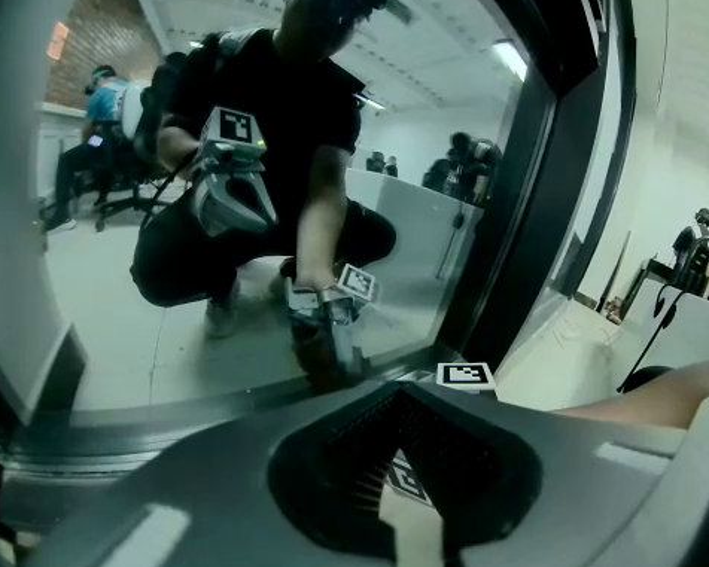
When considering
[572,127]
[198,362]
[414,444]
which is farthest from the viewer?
[198,362]

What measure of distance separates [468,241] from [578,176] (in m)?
0.279

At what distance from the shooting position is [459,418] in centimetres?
6.4

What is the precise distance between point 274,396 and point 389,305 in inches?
29.91

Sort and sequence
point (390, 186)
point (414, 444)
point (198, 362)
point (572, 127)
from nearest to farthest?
point (414, 444), point (572, 127), point (198, 362), point (390, 186)

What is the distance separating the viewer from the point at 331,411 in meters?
0.075

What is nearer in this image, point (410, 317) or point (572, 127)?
point (572, 127)

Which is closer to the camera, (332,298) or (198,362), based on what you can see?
(332,298)

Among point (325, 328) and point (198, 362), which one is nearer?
point (325, 328)

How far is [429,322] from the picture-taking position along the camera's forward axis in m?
0.982

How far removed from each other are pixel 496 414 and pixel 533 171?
19.52 inches

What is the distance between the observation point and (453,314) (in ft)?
1.771

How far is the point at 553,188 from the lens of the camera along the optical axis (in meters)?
0.307

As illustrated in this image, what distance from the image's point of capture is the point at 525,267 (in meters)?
0.380

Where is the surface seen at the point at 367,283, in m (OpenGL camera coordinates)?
(0.024, 0.000, -0.436)

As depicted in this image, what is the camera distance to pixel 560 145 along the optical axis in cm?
27.5

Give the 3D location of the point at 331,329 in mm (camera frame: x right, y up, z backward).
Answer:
(-40, -77, -379)

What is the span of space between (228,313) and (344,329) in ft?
1.662

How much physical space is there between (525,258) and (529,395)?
57.9cm

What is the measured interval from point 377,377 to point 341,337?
129mm

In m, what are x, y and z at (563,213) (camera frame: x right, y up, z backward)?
(0.390, 0.134, -0.300)

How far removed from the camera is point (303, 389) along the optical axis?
0.380 meters

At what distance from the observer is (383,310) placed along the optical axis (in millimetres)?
1005
